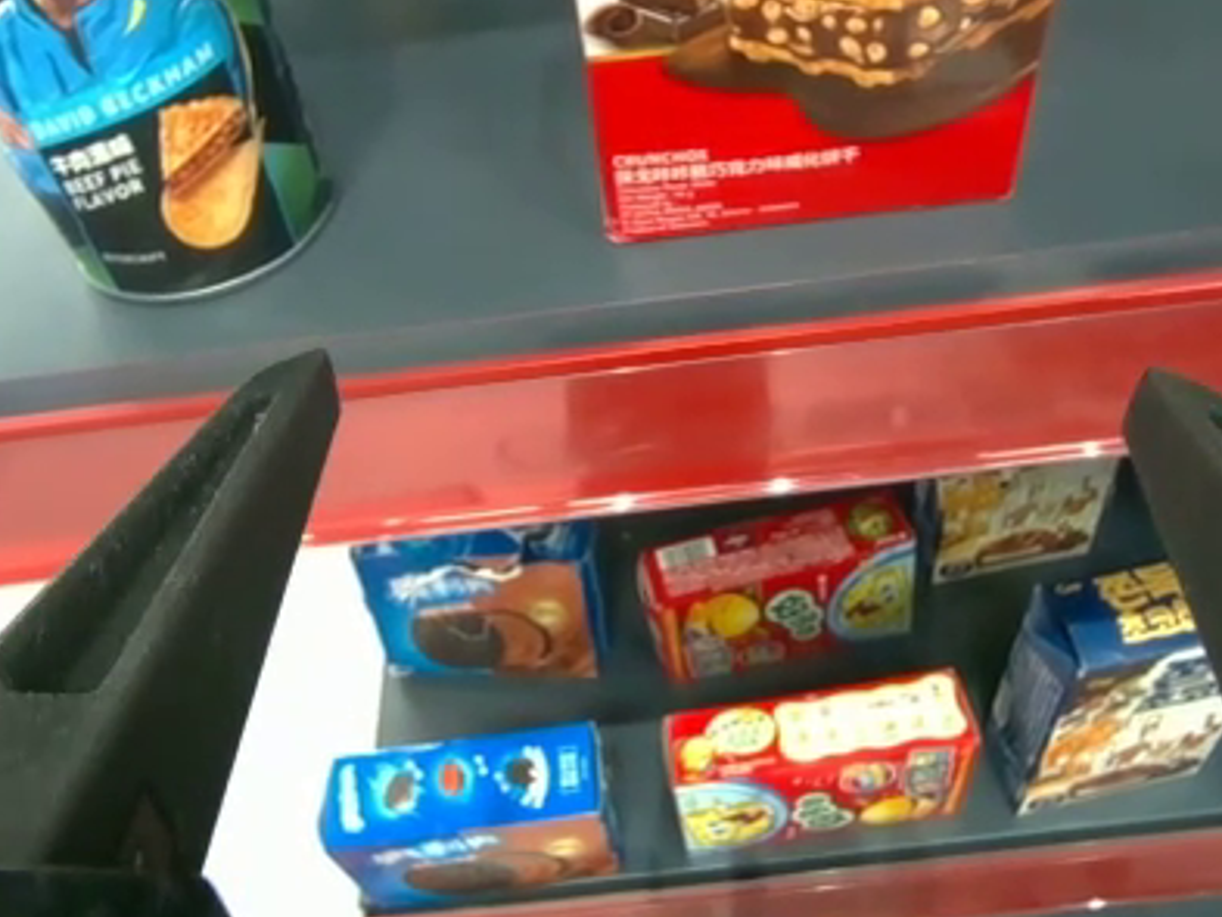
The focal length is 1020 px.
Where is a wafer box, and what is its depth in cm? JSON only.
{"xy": [813, 10], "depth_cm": 19.5}
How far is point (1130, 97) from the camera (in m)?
0.257
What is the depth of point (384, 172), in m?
0.265
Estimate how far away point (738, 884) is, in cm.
49.7
